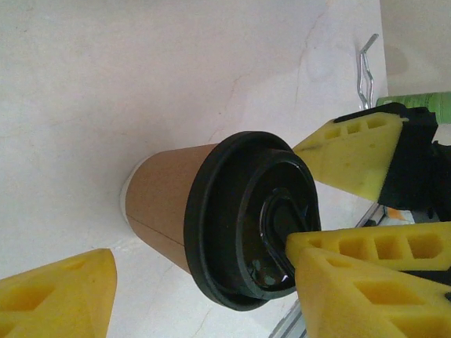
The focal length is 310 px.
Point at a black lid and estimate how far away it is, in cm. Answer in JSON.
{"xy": [252, 188], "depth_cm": 12.9}
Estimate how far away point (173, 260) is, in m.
0.159
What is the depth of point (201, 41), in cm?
24.9
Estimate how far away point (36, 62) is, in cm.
16.7
